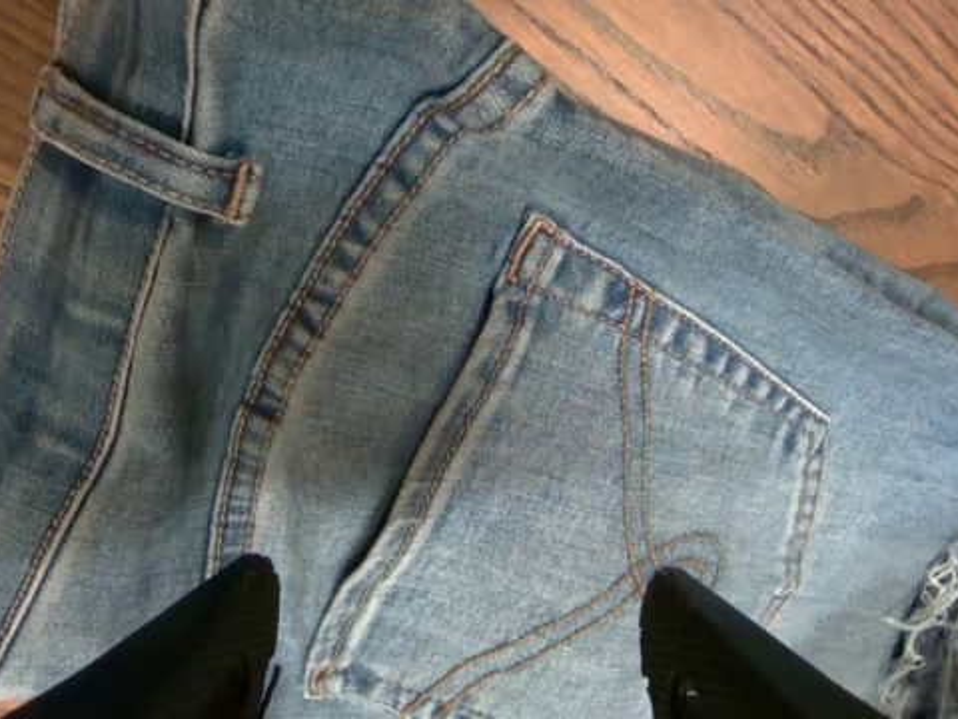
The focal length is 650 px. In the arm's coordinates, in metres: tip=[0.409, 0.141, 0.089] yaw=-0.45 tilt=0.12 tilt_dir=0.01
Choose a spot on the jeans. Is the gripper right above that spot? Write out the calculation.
Jeans: at (408, 338)
Spot straight below the gripper: (435, 425)
Gap right in the picture ≈ -0.006 m
Gap up in the picture ≈ 0.019 m
Picture right, in the arm's axes = (cos(yaw), sin(yaw)) = (cos(-0.45), sin(-0.45)) = (0.900, -0.435)
Picture up, in the arm's axes = (-sin(yaw), cos(yaw)) = (0.435, 0.900)
Move = gap right * picture right + gap up * picture up = -0.006 * (0.900, -0.435) + 0.019 * (0.435, 0.900) = (0.003, 0.020) m
Target = tip + move = (0.409, 0.141) + (0.003, 0.020) = (0.412, 0.161) m
Length of the move = sqrt(0.003^2 + 0.020^2) = 0.02022 m
Lined up (within 0.02 m)? 0.02022 >= 0.02, so no
